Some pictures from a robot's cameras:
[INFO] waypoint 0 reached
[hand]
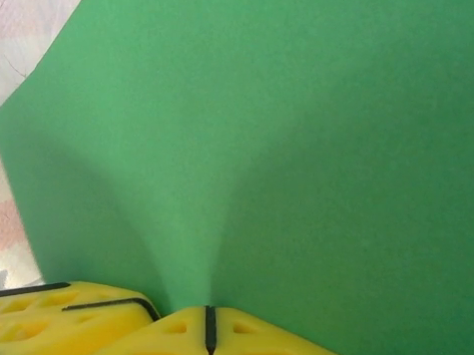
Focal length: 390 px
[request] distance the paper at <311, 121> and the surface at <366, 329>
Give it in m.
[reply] I get 0.035 meters.
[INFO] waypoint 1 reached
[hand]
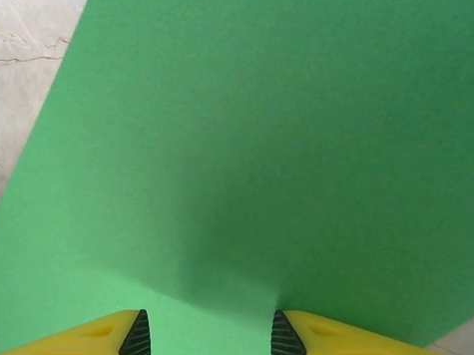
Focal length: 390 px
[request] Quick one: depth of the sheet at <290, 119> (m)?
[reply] Estimated at 0.075 meters.
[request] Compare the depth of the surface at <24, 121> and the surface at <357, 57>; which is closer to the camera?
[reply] The surface at <357, 57>, by the look of it.
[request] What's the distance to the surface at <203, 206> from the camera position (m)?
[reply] Roughly 0.090 meters.
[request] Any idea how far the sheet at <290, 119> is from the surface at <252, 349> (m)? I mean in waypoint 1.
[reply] Best guess: 0.060 meters.
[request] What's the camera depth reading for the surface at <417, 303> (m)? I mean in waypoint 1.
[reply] I'd estimate 0.078 meters.
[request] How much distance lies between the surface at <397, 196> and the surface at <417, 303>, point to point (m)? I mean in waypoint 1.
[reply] Somewhere around 0.023 meters.
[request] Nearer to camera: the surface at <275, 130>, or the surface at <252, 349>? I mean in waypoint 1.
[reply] The surface at <275, 130> is closer to the camera.
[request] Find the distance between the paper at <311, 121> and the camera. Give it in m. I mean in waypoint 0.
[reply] The paper at <311, 121> sits about 0.059 meters away.
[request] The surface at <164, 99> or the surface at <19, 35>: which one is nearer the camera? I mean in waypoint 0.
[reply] I'd say the surface at <164, 99>.
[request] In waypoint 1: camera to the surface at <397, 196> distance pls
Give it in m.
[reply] 0.072 meters from the camera.
